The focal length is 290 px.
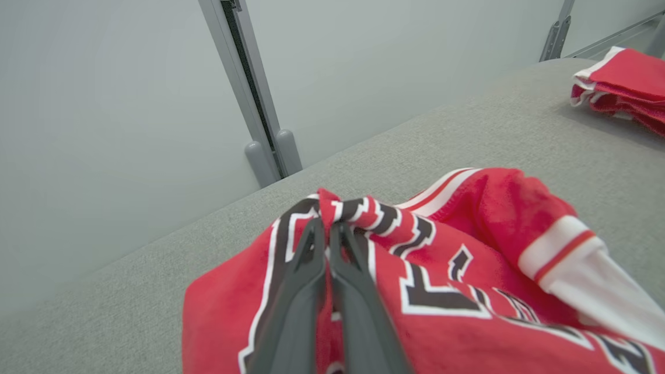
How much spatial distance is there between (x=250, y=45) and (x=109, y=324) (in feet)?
1.544

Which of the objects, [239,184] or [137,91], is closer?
[137,91]

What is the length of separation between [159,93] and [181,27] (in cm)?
11.1

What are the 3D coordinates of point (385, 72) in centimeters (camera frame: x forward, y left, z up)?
(70.8, -12.9, 27.6)

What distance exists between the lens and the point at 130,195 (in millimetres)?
549

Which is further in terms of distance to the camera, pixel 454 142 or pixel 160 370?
pixel 454 142

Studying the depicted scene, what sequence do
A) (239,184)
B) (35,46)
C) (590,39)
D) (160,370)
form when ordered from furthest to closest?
1. (590,39)
2. (239,184)
3. (35,46)
4. (160,370)

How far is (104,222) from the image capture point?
1.799 ft

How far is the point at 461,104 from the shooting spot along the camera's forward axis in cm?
38.3

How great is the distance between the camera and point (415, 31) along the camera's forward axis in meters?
0.684

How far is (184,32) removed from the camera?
458 millimetres

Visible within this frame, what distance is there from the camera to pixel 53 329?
0.707 ft

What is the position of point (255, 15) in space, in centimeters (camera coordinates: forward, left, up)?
(49.4, 12.9, 28.8)

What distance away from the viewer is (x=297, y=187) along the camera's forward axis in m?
0.299

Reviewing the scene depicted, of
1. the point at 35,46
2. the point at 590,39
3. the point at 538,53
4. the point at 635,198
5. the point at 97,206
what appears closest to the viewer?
the point at 635,198

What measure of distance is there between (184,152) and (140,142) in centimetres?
7.5

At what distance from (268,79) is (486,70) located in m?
0.735

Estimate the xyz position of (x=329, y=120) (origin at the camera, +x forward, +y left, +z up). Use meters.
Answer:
(0.707, 0.008, 0.161)

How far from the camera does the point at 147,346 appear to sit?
19.2 centimetres

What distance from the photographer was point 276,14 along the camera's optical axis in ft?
1.678

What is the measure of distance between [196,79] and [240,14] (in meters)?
0.128

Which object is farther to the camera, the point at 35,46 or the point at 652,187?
the point at 35,46

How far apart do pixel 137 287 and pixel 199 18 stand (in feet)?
1.366
